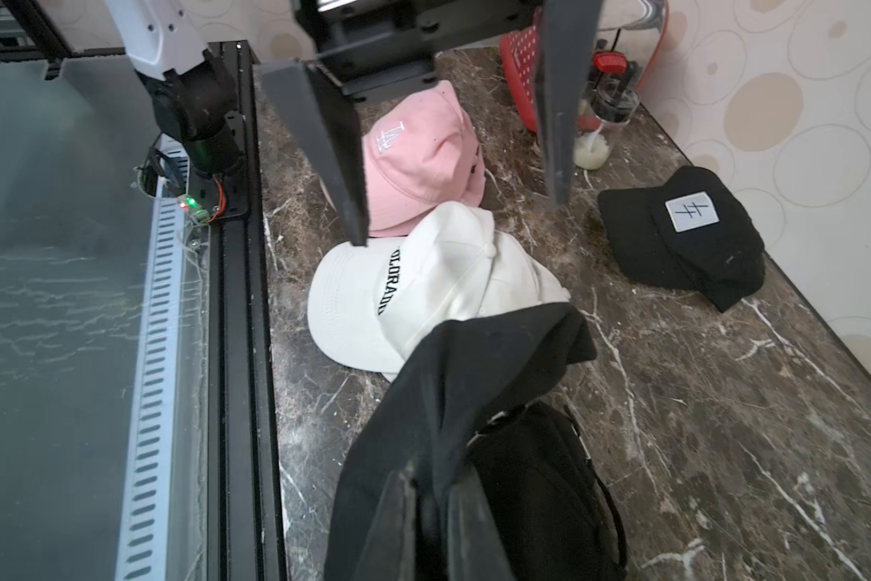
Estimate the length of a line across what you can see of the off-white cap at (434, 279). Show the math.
Actual size ≈ 24.4 cm
Edges: (311, 335), (518, 243)
Size in pixels = √((518 − 311)² + (335 − 243)²) = 227 px
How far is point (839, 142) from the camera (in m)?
0.48
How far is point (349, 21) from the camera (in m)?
0.16
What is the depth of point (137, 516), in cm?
31.5
